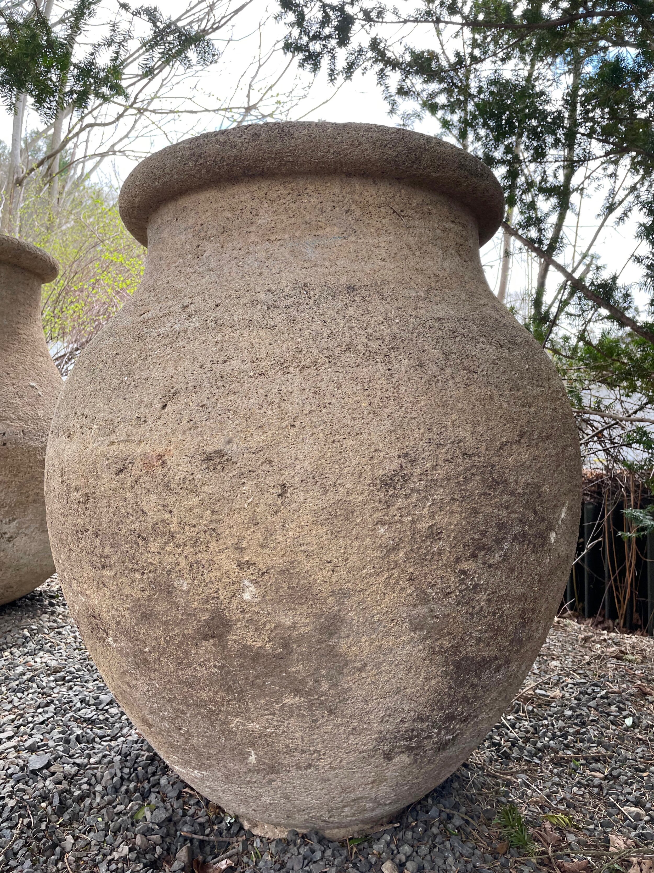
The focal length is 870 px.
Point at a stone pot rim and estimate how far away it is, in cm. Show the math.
Pixel: (312, 161)
Endpoints: (131, 171), (485, 166)
Span in pixels = sqrt((485 - 131)**2 + (171 - 166)**2) = 354 px
Actual span ~ 55.1 cm
Distance from the camera = focal length * actual span / span in pixels = 870 * 55.1 / 354 = 135.4 cm
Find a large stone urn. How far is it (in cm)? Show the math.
Pixel: (313, 474)
Endpoints: (308, 123), (313, 825)
Span in pixels = sqrt((313 - 308)**2 + (825 - 123)**2) = 702 px
Actual span ~ 100.5 cm
Distance from the camera = focal length * actual span / span in pixels = 870 * 100.5 / 702 = 124.6 cm
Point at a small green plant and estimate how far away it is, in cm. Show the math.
Pixel: (515, 829)
Endpoints: (502, 807), (530, 854)
Span in pixels = sqrt((530 - 502)**2 + (854 - 807)**2) = 55 px
Actual span ~ 9.1 cm
Distance from the camera = focal length * actual span / span in pixels = 870 * 9.1 / 55 = 143.9 cm
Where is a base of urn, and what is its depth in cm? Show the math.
Pixel: (324, 831)
Endpoints: (246, 829), (387, 826)
Span in pixels = sqrt((387 - 246)**2 + (829 - 826)**2) = 141 px
Actual span ~ 23.0 cm
Distance from the camera = focal length * actual span / span in pixels = 870 * 23.0 / 141 = 141.9 cm
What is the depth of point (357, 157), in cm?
133.4
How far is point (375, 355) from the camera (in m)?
1.22
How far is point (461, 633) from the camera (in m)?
1.22
